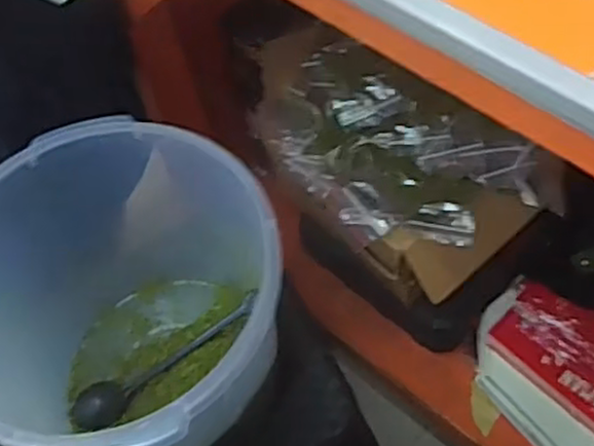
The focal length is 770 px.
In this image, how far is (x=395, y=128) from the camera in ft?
2.716

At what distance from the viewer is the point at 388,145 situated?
0.829 metres

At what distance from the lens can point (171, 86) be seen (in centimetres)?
88.2

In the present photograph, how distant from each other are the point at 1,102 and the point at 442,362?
65.1 cm

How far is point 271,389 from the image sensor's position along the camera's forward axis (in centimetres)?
71.8

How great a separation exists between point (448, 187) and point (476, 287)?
24.8 cm

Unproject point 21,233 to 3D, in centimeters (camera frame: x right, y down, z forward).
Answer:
(-22.8, 0.9, 64.1)

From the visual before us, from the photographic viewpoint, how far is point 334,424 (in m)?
0.699

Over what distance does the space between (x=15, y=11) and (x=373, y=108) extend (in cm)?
38.4

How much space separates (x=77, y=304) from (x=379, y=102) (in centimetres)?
37.9

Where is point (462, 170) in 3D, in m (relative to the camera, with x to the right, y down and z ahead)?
(0.177, -0.056, 0.812)

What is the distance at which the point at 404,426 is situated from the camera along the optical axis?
1.147 meters

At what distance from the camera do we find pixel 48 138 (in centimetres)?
59.3

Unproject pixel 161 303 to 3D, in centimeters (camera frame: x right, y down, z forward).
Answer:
(-13.3, 7.9, 76.3)

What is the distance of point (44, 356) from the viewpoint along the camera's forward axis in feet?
2.278

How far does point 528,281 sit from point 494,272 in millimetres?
45

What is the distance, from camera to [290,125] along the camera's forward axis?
899 mm

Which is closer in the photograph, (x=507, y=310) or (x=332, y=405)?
(x=332, y=405)

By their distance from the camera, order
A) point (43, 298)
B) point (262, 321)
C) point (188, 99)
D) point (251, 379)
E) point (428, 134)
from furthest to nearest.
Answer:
point (188, 99), point (428, 134), point (43, 298), point (251, 379), point (262, 321)

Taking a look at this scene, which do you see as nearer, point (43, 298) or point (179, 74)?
point (43, 298)

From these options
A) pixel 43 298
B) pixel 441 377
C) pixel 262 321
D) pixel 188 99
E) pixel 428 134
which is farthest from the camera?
pixel 441 377

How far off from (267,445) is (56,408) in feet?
0.633
